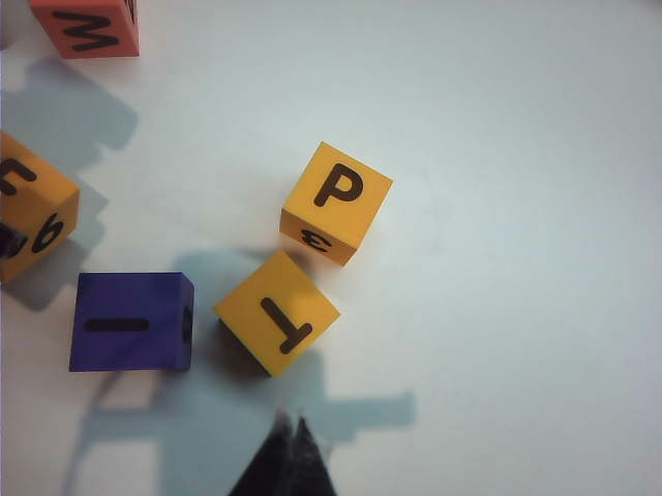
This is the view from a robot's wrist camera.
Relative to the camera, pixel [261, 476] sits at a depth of 7.9cm.
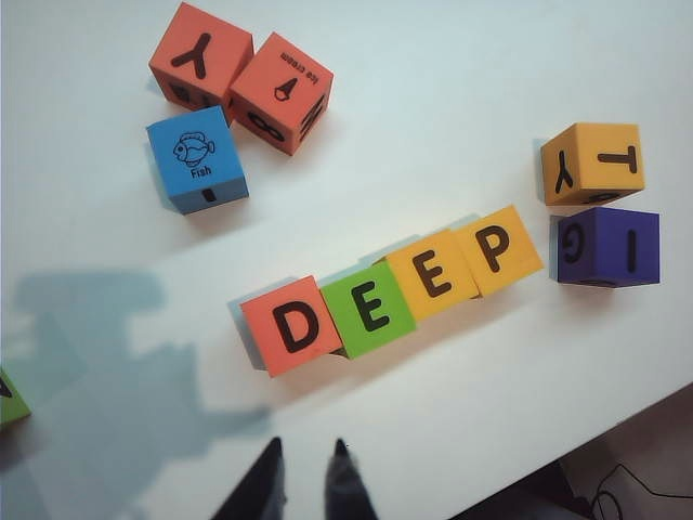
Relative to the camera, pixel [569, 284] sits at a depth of 39.8cm.
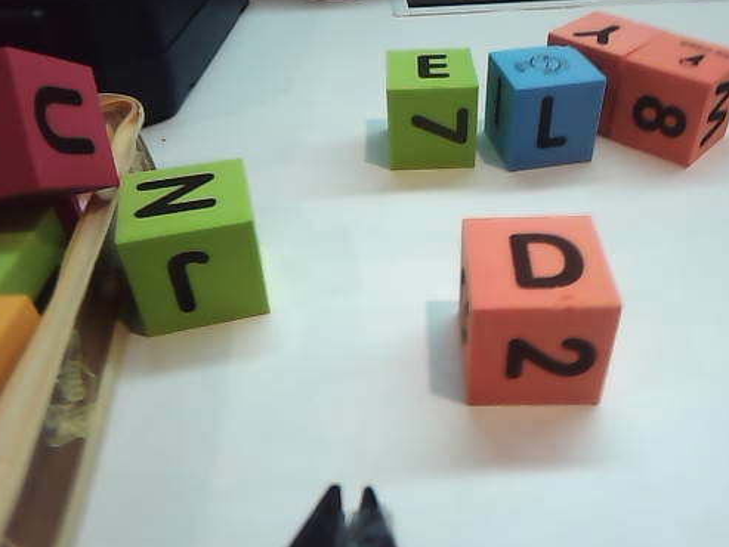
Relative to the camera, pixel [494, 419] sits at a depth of 24.6cm.
